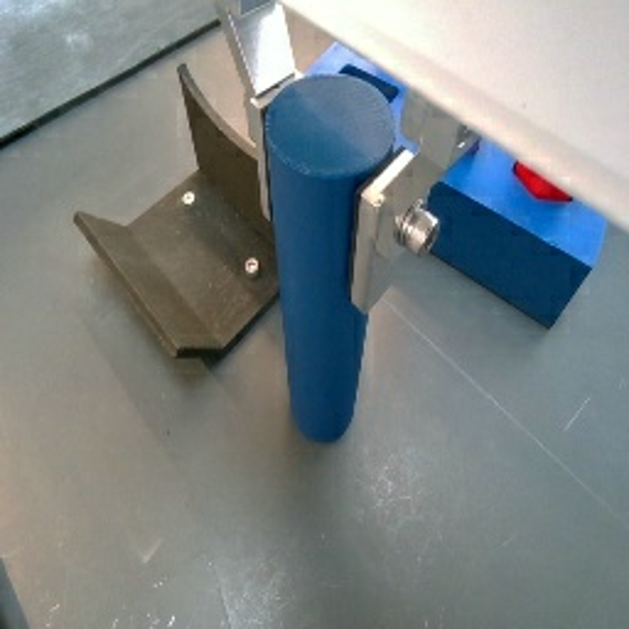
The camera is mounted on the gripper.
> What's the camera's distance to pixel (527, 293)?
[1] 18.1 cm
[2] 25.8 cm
[2] 25.8 cm
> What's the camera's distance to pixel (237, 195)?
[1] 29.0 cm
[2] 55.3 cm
[1] 29.0 cm
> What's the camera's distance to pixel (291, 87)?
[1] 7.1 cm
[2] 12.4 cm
[2] 12.4 cm
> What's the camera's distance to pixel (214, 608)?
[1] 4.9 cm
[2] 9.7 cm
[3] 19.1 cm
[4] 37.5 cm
[3] 19.1 cm
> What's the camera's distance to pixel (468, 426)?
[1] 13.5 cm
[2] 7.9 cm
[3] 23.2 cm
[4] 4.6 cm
[3] 23.2 cm
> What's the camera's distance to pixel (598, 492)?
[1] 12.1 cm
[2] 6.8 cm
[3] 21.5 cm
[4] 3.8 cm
[3] 21.5 cm
